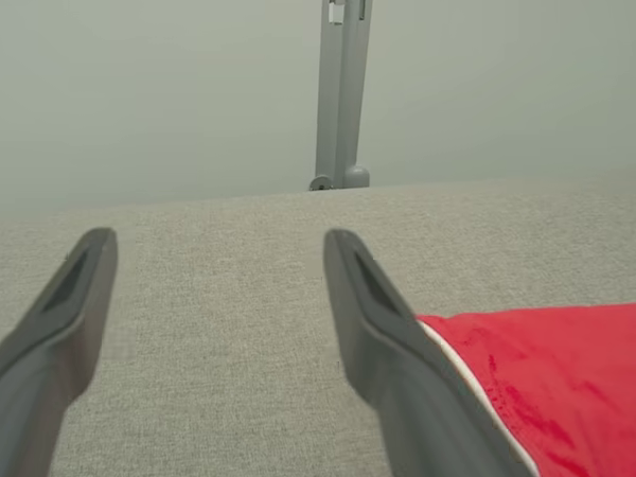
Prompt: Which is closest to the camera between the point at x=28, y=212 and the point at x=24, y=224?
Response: The point at x=24, y=224.

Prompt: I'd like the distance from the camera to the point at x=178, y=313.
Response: 33.0 cm.

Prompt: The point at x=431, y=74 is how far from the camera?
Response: 80.8 cm.

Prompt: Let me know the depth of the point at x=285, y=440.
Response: 26.1 cm.

